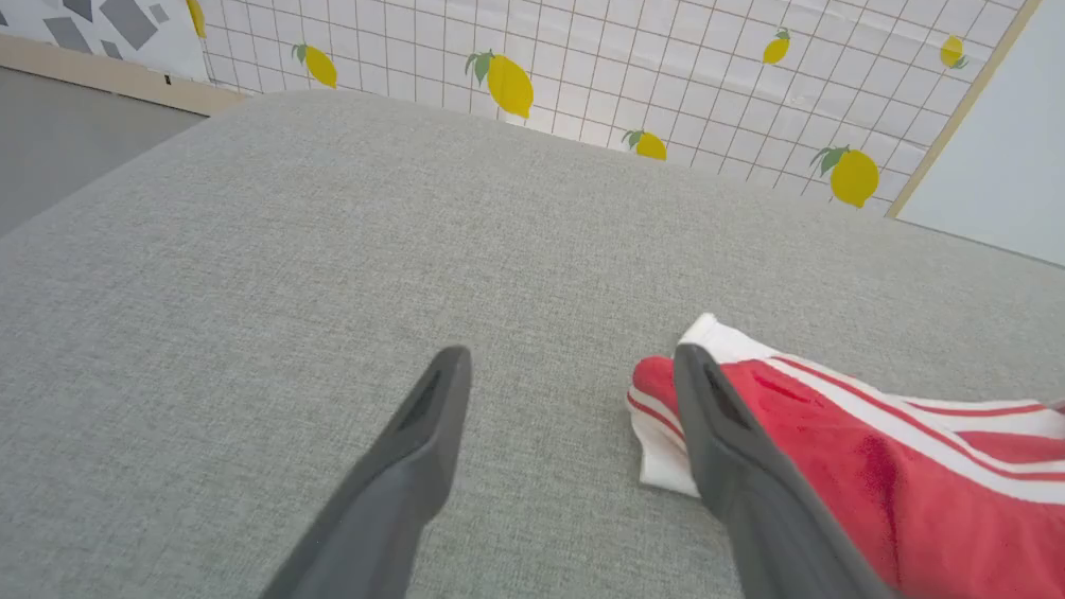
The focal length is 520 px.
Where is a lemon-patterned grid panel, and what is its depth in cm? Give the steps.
Position in the image: (613, 48)
Edges: (226, 87), (971, 87)
Size in pixels = 971 - 226 = 745 px
True size ≈ 123.7 cm
Distance from the camera = focal length * true size / size in pixels = 520 * 123.7 / 745 = 86.3 cm
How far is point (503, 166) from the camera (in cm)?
33.0
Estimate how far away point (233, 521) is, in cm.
15.1
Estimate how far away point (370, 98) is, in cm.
40.8
